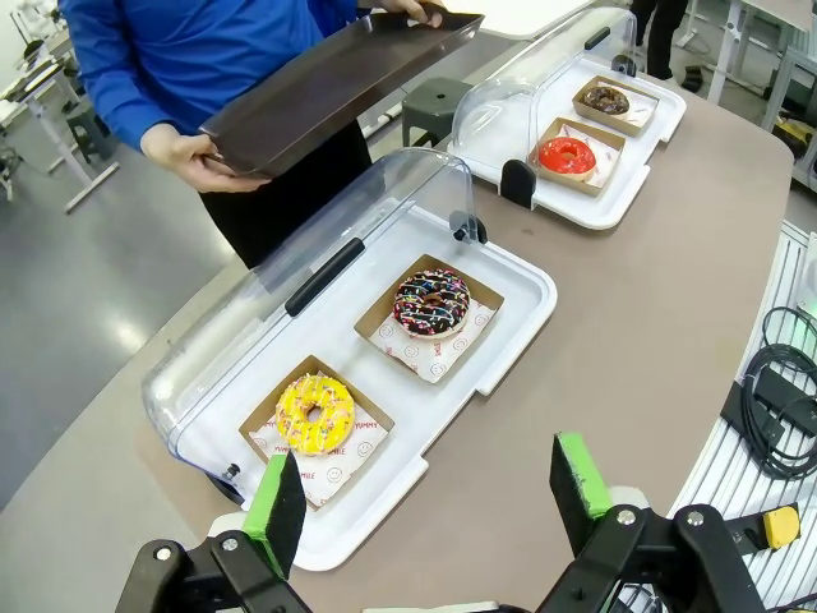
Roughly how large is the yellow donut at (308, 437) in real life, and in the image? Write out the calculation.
Real span ≈ 9.1 cm
Edges: (315, 376), (315, 454)
Span in pixels = 454 - 376 = 78 px
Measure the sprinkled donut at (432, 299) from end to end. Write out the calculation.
Real span ≈ 9.0 cm
Edges: (396, 295), (467, 309)
Span in pixels = √((467 - 396)² + (309 - 295)²) = 72 px
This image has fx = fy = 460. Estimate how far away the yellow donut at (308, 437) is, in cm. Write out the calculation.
Depth = focal length × real span / span in pixels = 460 × 9.1 / 78 = 53.7 cm
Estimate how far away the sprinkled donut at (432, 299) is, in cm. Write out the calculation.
Depth = focal length × real span / span in pixels = 460 × 9.0 / 72 = 57.5 cm
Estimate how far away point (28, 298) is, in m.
2.087
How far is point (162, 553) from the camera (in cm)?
8.1
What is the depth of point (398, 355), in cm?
56.7
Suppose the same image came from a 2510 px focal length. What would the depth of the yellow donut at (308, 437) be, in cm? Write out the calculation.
Depth = focal length × real span / span in pixels = 2510 × 9.1 / 78 = 292.8 cm
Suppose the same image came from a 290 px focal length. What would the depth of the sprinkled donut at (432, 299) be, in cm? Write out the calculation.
Depth = focal length × real span / span in pixels = 290 × 9.0 / 72 = 36.2 cm
